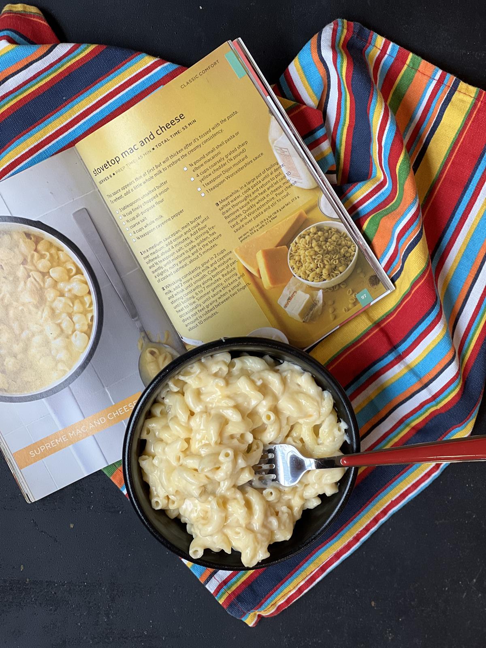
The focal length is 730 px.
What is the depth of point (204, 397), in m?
0.449
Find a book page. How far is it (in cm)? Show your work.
Location: (227, 212)
Endpoints: (139, 103), (325, 333)
Size in the image = sqrt((325 - 139)^2 + (333 - 103)^2) = 296 px
True size ≈ 20.2 cm
Distance = focal length * true size / size in the image = 730 * 20.2 / 296 = 49.8 cm
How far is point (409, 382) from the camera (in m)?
0.514
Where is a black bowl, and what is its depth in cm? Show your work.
Location: (175, 526)
Endpoints: (142, 520), (343, 390)
Size in the image = sqrt((343 - 142)^2 + (520 - 390)^2) = 239 px
True size ≈ 14.8 cm
Distance = focal length * true size / size in the image = 730 * 14.8 / 239 = 45.2 cm
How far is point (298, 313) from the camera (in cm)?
50.3
